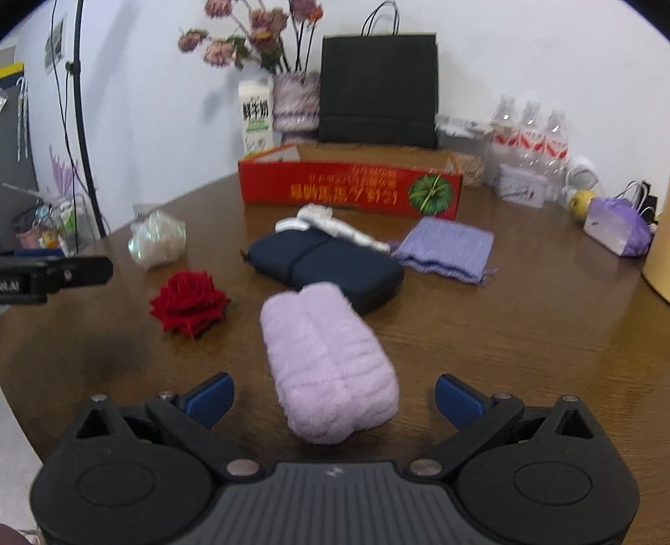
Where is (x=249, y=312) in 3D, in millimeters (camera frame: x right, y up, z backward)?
(-67, -8, -236)

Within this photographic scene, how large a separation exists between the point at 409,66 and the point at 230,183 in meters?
0.437

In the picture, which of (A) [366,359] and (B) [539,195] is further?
(B) [539,195]

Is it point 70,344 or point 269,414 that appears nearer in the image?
point 269,414

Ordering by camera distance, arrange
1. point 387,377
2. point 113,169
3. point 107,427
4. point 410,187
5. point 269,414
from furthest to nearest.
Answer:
point 113,169
point 410,187
point 269,414
point 387,377
point 107,427

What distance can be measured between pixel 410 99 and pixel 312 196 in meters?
0.314

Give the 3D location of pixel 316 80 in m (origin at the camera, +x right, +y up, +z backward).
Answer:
(-0.042, 0.486, -0.555)

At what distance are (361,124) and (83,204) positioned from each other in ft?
5.343

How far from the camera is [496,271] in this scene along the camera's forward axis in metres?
0.289

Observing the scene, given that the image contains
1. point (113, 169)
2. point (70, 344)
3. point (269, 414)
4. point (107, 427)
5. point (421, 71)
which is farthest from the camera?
point (113, 169)

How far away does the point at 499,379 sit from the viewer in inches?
7.00

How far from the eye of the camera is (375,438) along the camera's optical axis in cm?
15.0

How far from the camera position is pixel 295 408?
0.129 m

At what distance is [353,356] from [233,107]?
2.979 feet

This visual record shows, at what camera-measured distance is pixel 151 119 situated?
2.804 feet

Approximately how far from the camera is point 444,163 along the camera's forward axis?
53.5 centimetres

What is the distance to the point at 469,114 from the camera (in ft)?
1.844

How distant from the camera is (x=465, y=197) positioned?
1.664ft

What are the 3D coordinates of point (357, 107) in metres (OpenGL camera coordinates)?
(0.044, 0.406, -0.554)

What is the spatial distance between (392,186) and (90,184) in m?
0.829

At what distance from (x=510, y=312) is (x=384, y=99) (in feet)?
1.673

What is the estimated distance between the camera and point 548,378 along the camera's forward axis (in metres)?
0.174

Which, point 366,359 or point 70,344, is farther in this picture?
point 70,344
